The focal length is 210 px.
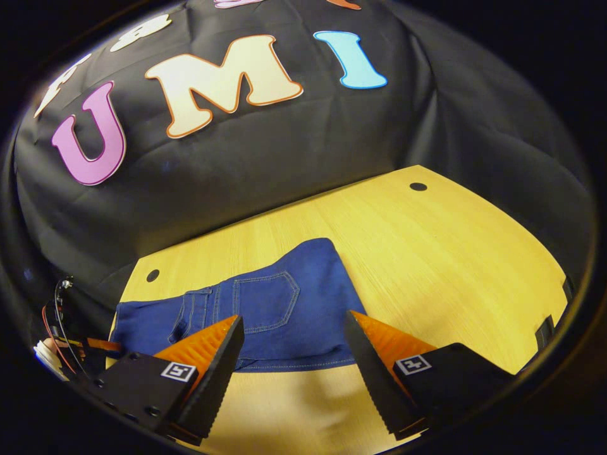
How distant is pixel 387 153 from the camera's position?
60.9 cm

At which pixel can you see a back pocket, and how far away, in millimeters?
[265, 300], 313 millimeters

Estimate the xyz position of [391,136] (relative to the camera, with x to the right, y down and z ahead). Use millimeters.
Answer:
(294, -341, 568)

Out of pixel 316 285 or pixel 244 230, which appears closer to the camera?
pixel 316 285

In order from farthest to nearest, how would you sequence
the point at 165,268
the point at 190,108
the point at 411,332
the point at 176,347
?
the point at 165,268 > the point at 190,108 > the point at 411,332 > the point at 176,347

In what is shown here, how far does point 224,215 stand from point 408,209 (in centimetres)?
51.9

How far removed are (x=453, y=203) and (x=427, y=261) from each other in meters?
0.275

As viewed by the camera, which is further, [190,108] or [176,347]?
[190,108]

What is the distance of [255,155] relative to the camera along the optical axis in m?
0.476

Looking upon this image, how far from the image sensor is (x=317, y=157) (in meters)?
0.535

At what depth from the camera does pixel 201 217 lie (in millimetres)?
537

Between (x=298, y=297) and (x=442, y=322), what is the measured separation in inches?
9.72

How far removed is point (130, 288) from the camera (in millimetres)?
440

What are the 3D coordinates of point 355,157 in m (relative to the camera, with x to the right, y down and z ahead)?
(0.160, -0.242, 0.577)

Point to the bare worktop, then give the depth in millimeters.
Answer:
[455, 253], 337 millimeters

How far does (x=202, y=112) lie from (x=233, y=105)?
7.8 centimetres

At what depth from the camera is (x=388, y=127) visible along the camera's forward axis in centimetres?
54.4

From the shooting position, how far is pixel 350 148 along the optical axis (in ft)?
1.802

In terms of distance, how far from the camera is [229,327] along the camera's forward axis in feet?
0.397
